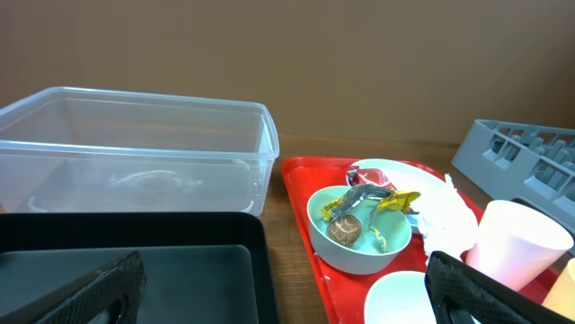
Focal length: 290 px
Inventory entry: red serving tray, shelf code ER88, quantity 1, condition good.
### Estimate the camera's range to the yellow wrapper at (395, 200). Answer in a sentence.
It's 33.0 cm away.

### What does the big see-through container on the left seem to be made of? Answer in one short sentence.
It seems to be made of clear plastic.

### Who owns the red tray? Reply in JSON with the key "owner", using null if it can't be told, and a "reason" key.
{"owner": null, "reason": "The photo doesn't show who owns the tray."}

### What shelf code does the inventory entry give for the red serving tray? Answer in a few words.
Shelf code ER88

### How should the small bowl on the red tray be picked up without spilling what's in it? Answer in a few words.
Grip the rim and keep it level.

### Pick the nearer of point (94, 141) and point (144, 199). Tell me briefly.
Should be point (144, 199).

